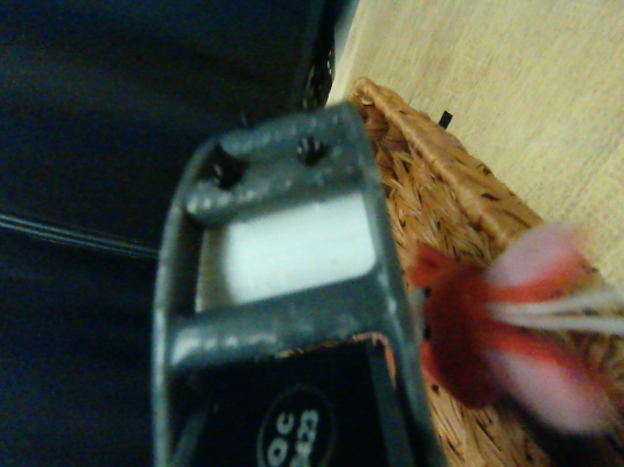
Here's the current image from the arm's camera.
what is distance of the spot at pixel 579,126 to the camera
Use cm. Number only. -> 17.8
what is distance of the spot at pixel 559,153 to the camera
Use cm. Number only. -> 18.7
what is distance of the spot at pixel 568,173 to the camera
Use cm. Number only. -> 18.1
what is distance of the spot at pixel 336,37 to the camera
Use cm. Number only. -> 66.7
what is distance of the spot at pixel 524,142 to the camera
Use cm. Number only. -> 21.1
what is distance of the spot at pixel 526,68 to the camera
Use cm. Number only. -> 21.6
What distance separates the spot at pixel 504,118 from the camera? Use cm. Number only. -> 23.0
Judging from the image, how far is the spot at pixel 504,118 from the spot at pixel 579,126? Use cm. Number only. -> 5.7
